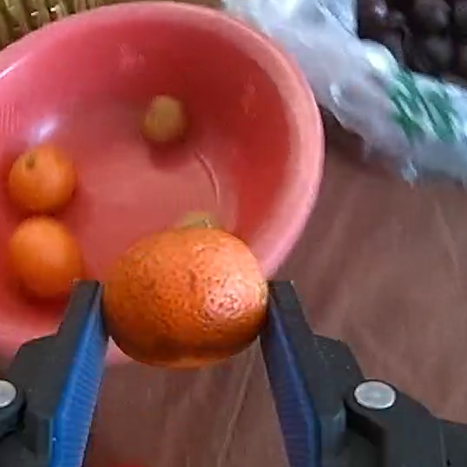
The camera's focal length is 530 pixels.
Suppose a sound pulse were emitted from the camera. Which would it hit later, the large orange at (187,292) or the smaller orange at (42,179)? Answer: the smaller orange
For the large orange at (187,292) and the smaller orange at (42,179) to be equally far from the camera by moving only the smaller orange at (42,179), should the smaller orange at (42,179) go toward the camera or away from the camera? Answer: toward the camera
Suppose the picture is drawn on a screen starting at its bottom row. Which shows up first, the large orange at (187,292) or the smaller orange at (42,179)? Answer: the large orange
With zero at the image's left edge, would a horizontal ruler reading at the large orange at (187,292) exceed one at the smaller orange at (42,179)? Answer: yes
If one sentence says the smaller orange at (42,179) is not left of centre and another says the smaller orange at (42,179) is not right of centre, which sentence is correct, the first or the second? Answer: the second
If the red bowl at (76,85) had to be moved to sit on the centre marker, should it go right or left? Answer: right
